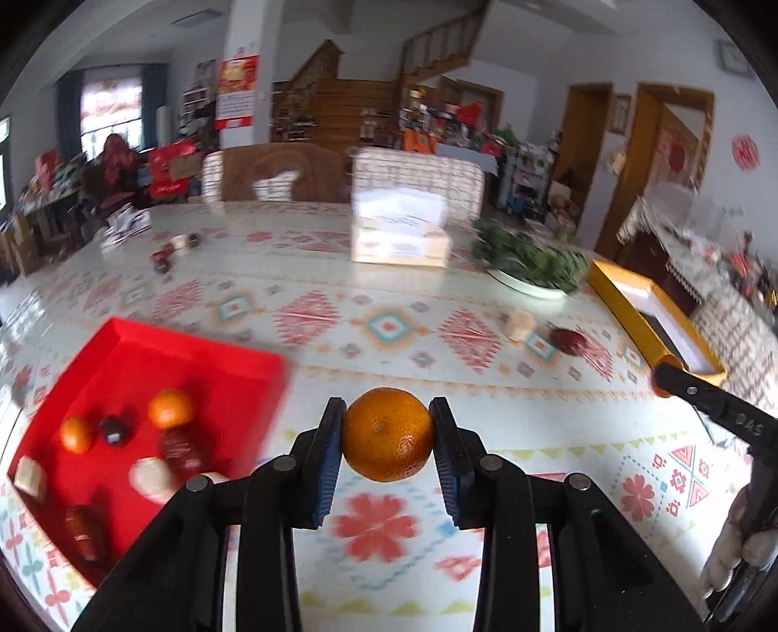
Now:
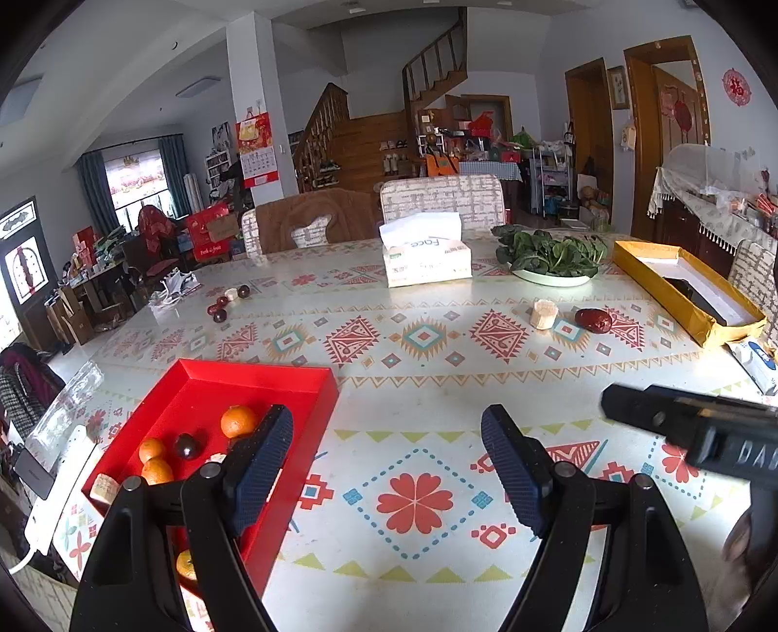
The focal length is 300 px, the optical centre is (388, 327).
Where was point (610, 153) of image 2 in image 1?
[592, 171]
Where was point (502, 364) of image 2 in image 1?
[472, 374]
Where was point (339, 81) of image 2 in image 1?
[338, 40]
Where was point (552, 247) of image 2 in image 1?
[534, 254]
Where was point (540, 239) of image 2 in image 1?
[522, 243]
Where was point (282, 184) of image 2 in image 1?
[254, 131]
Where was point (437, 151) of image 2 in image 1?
[418, 128]
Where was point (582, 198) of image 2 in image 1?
[551, 205]
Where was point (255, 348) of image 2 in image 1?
[196, 311]
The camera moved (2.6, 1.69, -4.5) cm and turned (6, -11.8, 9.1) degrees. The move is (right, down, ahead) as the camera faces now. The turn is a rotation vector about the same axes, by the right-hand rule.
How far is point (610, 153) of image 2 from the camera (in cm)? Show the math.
Same point in image 1: (592, 171)
Lens distortion: too large to triangulate
Depth by eye ~ 214.8 cm
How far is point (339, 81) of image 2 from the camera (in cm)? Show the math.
Same point in image 1: (338, 40)
Lens distortion: too large to triangulate
Depth by eye ~ 398.0 cm
